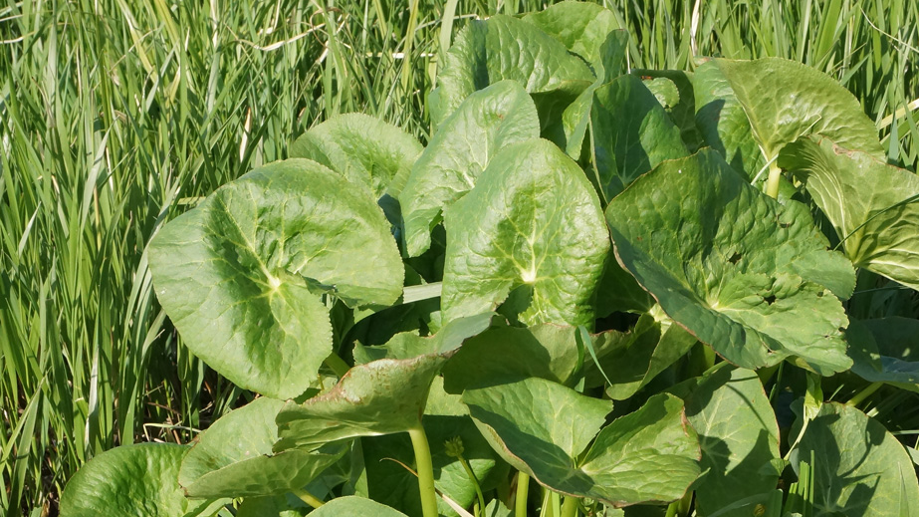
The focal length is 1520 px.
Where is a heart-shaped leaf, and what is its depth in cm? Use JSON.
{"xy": [273, 270], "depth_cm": 81.0}
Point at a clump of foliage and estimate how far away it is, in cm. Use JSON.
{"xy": [514, 423], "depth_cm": 75.4}
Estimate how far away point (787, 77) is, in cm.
80.4
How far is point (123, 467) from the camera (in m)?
0.813
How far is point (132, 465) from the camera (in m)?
0.817
